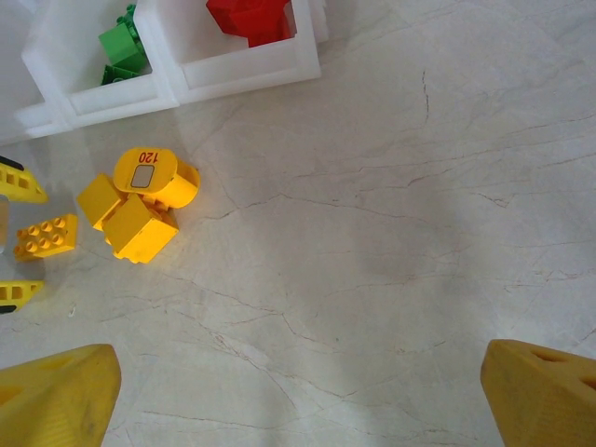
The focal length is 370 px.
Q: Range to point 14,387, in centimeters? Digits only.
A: 6.9
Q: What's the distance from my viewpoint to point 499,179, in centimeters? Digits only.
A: 22.1
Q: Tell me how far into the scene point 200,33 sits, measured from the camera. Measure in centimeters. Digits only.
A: 30.1
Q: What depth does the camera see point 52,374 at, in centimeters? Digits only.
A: 7.3
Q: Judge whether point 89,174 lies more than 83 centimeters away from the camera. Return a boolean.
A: False
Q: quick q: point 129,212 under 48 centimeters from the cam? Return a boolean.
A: True
